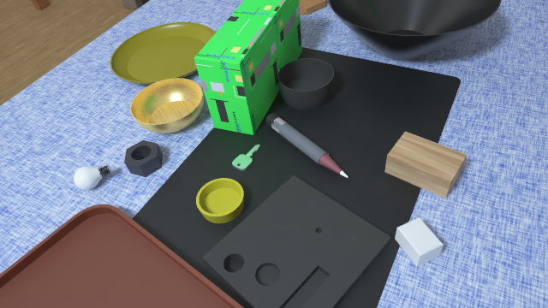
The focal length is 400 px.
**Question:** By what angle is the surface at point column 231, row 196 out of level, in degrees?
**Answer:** 0°

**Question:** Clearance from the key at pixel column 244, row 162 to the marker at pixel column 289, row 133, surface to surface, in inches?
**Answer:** 1.1in

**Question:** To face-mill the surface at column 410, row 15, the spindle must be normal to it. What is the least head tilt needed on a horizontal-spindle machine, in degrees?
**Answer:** 44°

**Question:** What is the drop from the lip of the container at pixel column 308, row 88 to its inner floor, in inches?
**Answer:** 1.1in

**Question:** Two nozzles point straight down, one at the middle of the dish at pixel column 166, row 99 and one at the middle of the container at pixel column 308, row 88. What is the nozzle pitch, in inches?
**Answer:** 7.4in

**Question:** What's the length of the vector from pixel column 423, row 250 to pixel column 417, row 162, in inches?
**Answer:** 3.9in

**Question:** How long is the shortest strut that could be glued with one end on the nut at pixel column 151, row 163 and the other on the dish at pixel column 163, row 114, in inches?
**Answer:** 0.7in

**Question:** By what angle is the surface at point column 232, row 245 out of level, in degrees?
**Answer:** 0°

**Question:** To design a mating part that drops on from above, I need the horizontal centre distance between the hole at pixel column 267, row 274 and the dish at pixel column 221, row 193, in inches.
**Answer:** 4.0in

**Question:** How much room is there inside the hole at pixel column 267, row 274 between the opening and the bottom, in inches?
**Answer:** 0.2in

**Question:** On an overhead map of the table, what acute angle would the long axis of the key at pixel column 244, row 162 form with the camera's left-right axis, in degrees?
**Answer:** 54°

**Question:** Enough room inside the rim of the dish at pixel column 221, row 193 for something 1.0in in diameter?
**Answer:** yes

